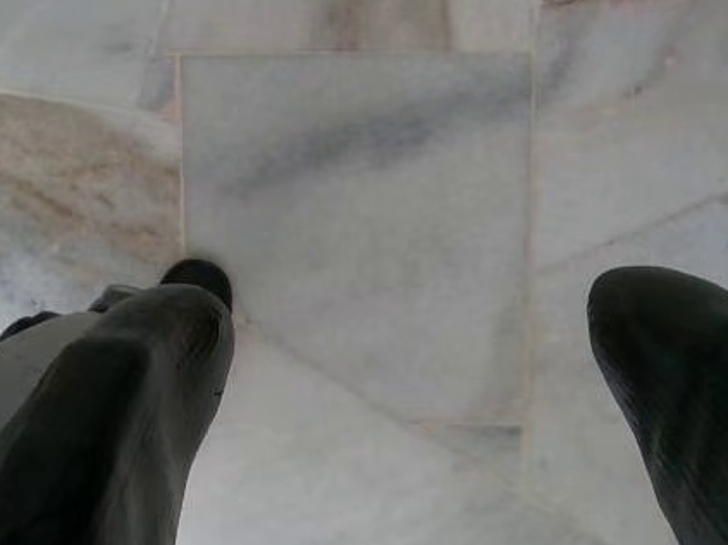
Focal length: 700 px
<question>Find the distance between pixel [680, 205] and pixel [525, 155]. [m]</question>
<answer>0.15 meters</answer>
<question>Find the distance between pixel [24, 62] and pixel [54, 193]. [m]</question>
<answer>0.12 meters</answer>
<question>Find the distance between pixel [24, 248] and pixel [145, 305]. [m]</question>
<answer>0.57 meters</answer>
<question>Pixel [24, 62] farther than pixel [145, 305] by? [m]</question>
<answer>0.48 meters</answer>
<question>Report the depth value at pixel [190, 210]. [m]</question>
<answer>0.61 meters</answer>
<question>Estimate the camera's range to pixel [24, 248]. [m]</question>
<answer>0.59 meters</answer>
